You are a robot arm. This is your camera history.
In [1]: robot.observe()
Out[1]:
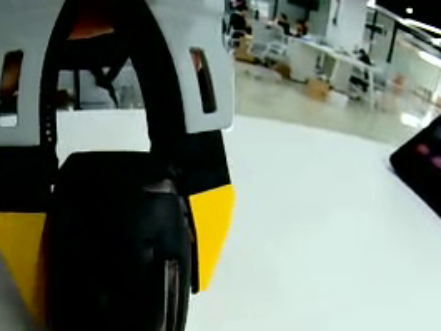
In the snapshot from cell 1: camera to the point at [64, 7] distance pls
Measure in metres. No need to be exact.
0.1 m.

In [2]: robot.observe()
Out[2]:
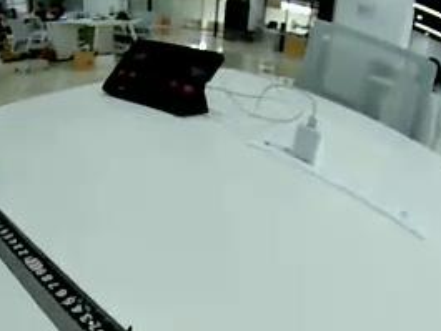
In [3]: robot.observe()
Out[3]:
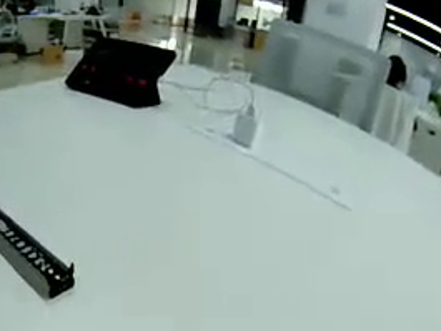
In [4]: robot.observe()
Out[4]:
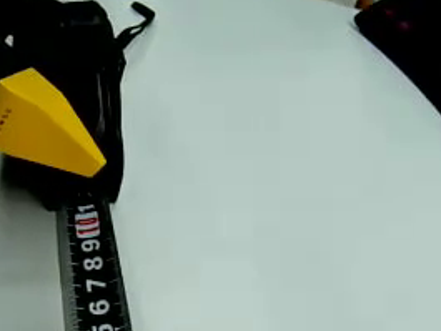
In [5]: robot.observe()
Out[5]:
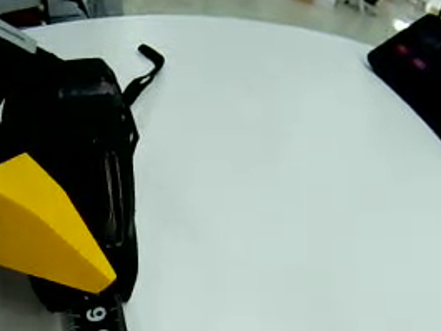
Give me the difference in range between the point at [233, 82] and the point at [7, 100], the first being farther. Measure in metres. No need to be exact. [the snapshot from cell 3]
0.5 m.

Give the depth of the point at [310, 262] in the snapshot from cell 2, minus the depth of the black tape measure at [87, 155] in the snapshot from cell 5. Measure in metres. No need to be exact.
0.2 m.

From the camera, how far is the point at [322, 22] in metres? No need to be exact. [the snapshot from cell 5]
3.0 m.

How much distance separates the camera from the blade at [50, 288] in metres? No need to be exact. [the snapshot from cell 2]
0.2 m.

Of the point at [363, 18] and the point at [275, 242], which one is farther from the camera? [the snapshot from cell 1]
The point at [363, 18].

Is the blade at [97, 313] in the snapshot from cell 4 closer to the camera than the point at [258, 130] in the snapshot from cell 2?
Yep.

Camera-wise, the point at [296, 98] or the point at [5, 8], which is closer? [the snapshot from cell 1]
The point at [5, 8].

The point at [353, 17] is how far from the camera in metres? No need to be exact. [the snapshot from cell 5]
3.5 m.

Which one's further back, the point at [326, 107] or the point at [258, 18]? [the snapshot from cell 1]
The point at [258, 18].

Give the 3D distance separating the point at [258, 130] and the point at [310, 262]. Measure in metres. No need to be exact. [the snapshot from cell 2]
0.3 m.

